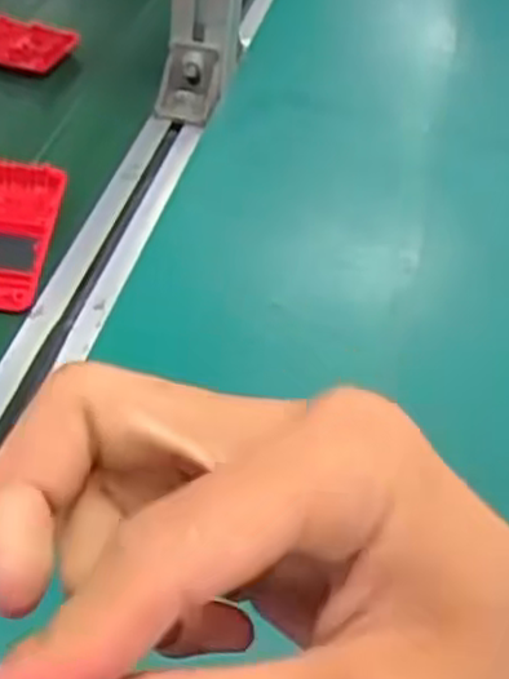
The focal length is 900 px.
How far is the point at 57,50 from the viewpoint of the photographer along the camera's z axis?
661 millimetres

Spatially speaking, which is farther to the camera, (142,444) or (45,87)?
(45,87)

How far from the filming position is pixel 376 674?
166mm

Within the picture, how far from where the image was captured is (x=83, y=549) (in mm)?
196

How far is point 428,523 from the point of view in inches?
6.71

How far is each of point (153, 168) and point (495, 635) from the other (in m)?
0.460

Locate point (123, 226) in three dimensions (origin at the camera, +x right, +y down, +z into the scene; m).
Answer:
(-0.078, -0.066, 0.540)

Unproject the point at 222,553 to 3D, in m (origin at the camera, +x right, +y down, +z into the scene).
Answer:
(-0.006, 0.038, 0.159)

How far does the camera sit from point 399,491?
0.169 m

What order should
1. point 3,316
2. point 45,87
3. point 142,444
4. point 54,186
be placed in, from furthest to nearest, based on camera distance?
point 45,87, point 54,186, point 3,316, point 142,444

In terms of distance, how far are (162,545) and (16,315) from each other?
0.333 meters

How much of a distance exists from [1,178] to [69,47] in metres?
0.179

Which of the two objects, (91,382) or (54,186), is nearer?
(91,382)

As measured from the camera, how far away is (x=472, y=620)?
171 millimetres

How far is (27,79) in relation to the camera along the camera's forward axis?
64.5 cm

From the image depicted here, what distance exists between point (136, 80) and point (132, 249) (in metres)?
0.204

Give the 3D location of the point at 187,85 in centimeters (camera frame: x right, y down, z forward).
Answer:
(-4.7, -17.3, 64.3)

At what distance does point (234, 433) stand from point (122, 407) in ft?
0.082

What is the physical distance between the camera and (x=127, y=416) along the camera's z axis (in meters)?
0.194

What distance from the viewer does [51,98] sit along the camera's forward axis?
2.099 ft

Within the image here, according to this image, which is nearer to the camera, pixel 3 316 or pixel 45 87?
pixel 3 316

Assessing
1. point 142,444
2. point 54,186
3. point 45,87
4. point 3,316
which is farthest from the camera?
point 45,87

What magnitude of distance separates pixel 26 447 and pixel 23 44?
557 millimetres
